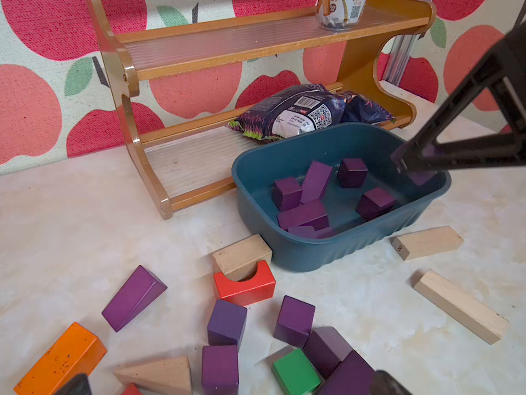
Operator: Using only one horizontal arrow key, which one, left or right, walks a crosshair from the green block at pixel x=293, y=369 onto the plain wood block at pixel x=449, y=297?
Robot: right
Operator: Rotate the picture 90 degrees clockwise. Does the green block at pixel x=293, y=369 end up below or above the plain wood block at pixel x=449, y=297?
Robot: above
